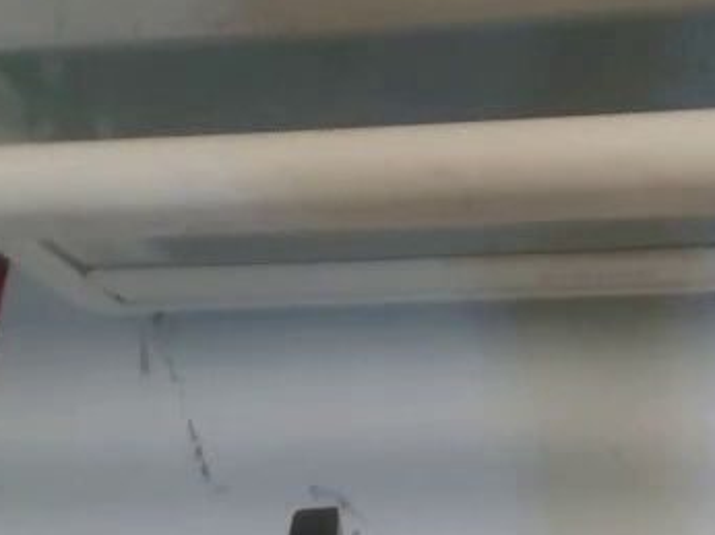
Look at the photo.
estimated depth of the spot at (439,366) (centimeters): 53
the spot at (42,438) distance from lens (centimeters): 56
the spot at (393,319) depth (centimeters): 54
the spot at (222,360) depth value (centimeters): 55
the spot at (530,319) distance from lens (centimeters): 53
